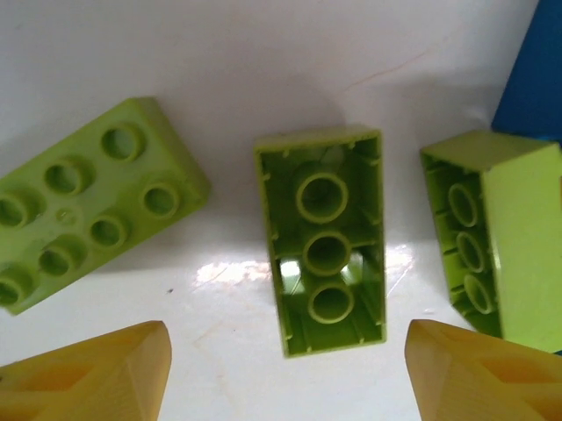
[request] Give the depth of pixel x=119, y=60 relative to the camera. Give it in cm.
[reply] Roughly 9.3 cm from the viewpoint.
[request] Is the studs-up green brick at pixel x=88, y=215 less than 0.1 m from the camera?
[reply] yep
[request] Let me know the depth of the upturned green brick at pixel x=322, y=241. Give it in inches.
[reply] Approximately 3.9 in.
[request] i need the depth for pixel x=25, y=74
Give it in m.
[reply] 0.093 m or so.
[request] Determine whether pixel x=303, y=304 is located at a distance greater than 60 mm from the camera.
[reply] yep
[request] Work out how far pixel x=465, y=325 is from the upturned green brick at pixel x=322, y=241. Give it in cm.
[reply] I'd say 7.7 cm.
